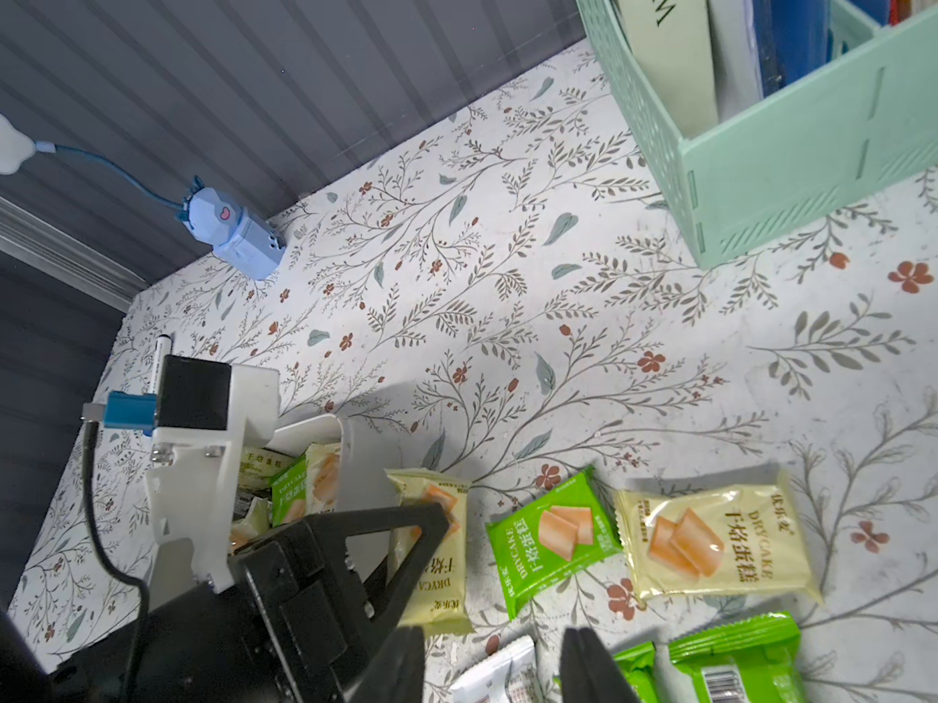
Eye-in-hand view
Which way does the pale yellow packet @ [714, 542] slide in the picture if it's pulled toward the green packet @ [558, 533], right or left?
left
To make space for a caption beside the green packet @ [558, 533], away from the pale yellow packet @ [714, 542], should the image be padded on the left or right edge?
left
